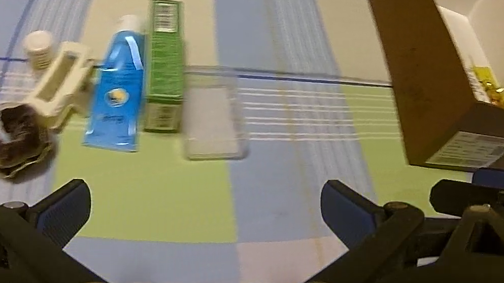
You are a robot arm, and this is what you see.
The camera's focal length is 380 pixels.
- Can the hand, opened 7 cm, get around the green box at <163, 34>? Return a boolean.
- True
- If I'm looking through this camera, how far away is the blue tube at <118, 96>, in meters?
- 0.340 m
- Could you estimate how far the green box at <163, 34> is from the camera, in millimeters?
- 330 mm
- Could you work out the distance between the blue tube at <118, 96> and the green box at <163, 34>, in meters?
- 0.070 m
